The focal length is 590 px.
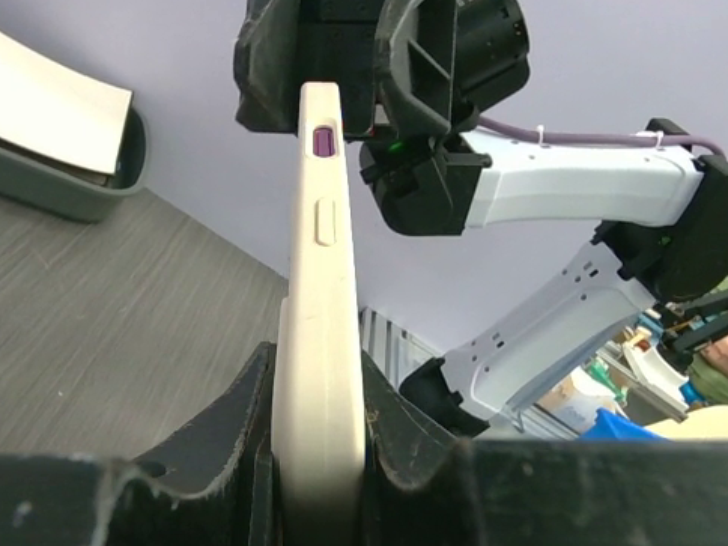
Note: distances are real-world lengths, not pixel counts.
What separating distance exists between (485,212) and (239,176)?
50.7 centimetres

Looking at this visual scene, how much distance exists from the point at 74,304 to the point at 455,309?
1.854 feet

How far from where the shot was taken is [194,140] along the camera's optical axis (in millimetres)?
813

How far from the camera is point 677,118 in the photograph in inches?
30.22

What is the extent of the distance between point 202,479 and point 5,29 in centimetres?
89.6

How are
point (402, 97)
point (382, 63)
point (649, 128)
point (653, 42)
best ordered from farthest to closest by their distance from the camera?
point (653, 42) > point (649, 128) > point (402, 97) > point (382, 63)

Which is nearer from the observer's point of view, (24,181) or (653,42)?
(24,181)

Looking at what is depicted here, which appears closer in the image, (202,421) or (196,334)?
(202,421)

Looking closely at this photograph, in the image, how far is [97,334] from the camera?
54.9 centimetres

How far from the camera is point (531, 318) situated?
0.550 metres

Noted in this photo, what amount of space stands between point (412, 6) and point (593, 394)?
95.0cm

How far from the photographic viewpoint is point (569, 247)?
86.8 cm

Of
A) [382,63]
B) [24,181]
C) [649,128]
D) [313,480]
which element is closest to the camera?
[313,480]

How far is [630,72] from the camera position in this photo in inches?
29.29

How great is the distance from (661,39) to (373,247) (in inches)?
17.51

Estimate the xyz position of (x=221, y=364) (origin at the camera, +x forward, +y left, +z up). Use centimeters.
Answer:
(62.7, 15.4, -9.9)

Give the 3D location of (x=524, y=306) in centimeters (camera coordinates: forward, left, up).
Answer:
(57.0, -15.1, -3.2)

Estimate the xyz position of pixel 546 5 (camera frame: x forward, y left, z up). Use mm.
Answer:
(712, -215, 315)

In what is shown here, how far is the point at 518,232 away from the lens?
86.1 cm

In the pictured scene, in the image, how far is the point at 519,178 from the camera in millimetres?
403

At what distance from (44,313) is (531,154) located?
442 millimetres

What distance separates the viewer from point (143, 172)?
2.263 ft

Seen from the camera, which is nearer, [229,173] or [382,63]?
[382,63]
